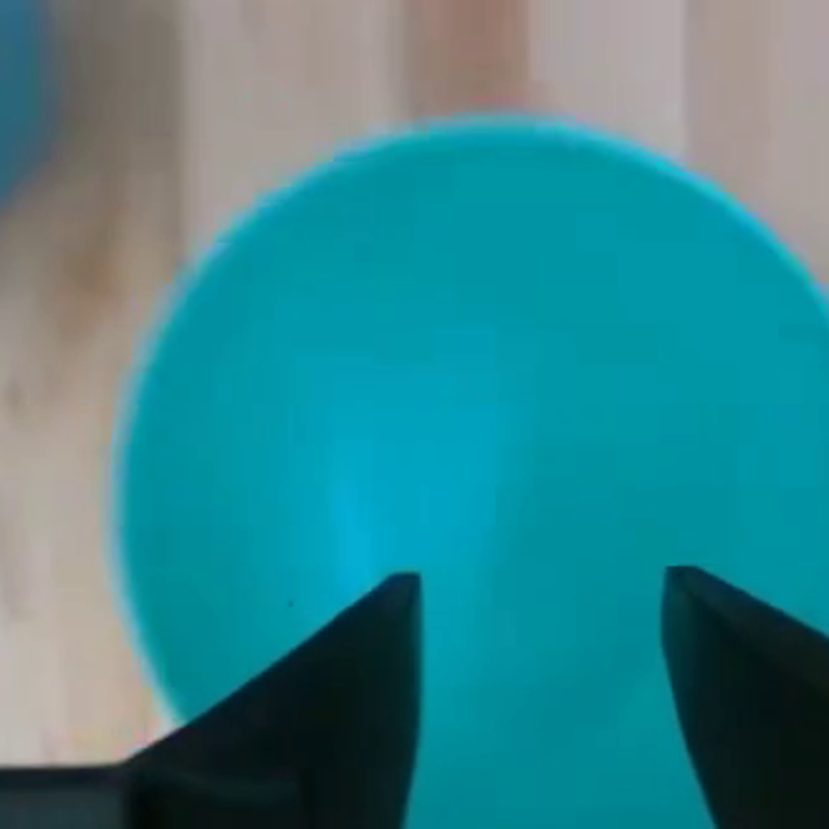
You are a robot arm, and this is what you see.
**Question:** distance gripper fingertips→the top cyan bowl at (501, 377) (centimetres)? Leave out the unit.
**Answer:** 10.4

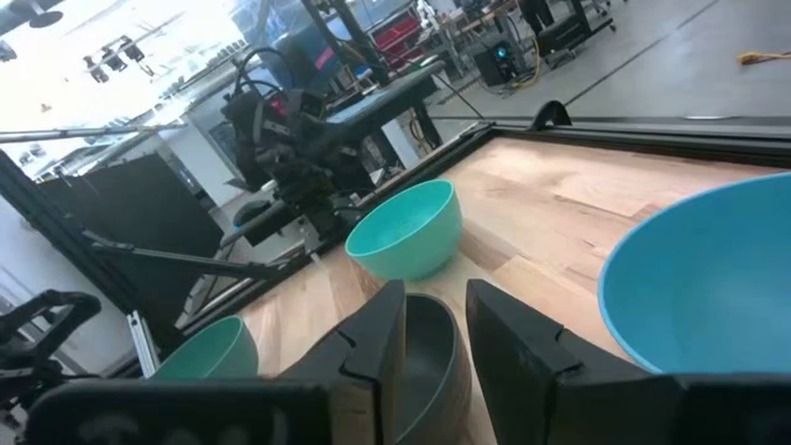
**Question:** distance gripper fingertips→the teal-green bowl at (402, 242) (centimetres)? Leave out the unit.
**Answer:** 30.3

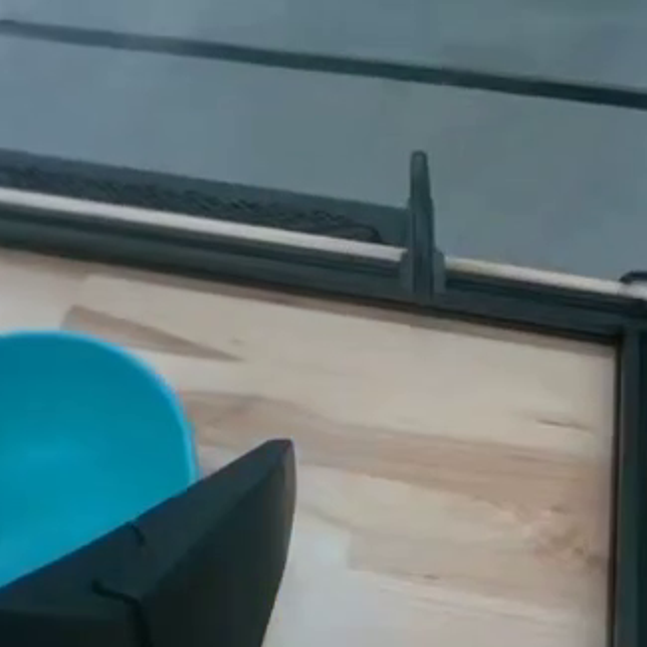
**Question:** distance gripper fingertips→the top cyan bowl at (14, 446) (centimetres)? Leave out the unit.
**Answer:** 24.8

